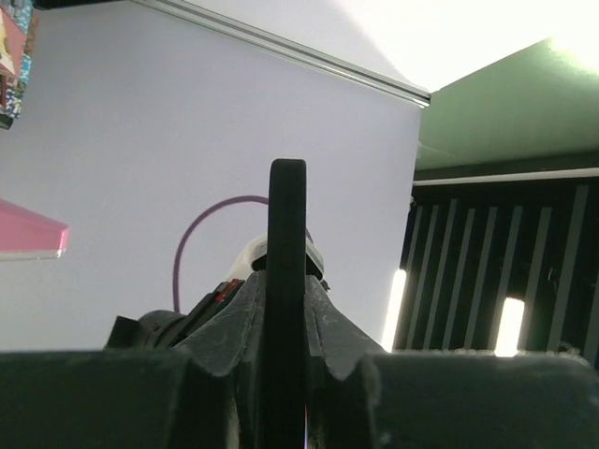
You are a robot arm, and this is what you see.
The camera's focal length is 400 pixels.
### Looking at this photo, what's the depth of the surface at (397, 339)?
2814 millimetres

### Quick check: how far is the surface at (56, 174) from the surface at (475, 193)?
2237 millimetres

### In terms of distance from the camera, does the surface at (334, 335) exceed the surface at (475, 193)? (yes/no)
no

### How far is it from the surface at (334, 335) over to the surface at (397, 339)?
2916 millimetres

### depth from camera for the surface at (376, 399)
34 millimetres

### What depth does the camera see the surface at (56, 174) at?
766 millimetres

